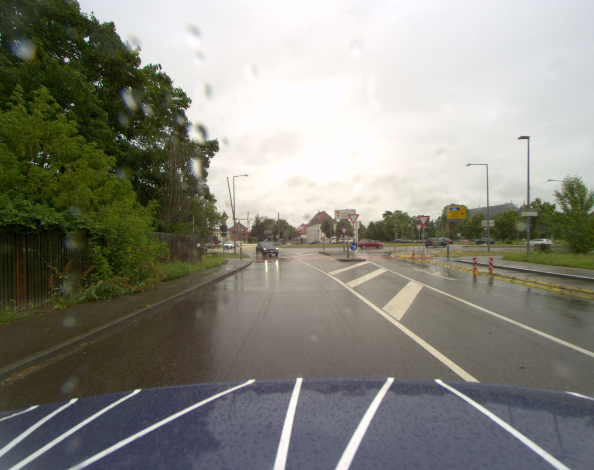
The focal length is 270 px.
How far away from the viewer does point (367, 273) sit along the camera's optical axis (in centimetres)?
1339

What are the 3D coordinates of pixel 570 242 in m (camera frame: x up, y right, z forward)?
(-0.56, 20.23, 19.76)

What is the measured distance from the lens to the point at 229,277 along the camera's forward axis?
13516 mm

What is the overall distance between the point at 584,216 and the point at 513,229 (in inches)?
2393

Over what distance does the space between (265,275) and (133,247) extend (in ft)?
21.1

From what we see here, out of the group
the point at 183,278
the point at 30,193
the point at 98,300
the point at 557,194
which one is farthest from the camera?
the point at 557,194

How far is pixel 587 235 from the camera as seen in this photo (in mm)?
19286

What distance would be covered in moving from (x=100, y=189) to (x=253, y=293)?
8698 millimetres

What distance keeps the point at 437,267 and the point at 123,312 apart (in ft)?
51.8

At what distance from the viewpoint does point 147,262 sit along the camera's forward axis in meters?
9.03

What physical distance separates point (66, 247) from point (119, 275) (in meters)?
1.67

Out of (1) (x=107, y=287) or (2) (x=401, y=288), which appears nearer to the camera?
(1) (x=107, y=287)

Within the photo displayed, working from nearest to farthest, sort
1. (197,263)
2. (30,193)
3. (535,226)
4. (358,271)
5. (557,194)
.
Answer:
1. (30,193)
2. (358,271)
3. (197,263)
4. (557,194)
5. (535,226)

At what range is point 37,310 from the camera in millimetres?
6306

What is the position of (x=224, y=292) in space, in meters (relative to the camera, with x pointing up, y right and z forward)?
(-2.02, -2.54, 9.36)

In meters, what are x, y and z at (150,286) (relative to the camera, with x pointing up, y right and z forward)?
(-1.59, -4.51, 8.29)

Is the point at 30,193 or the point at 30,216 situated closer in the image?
the point at 30,216

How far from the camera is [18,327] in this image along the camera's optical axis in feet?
17.7

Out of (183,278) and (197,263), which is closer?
(183,278)

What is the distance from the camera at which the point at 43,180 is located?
8.15m

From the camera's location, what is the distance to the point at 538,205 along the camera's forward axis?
60.5m

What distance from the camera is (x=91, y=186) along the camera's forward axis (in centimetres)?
1009

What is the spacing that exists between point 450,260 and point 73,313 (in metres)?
24.0
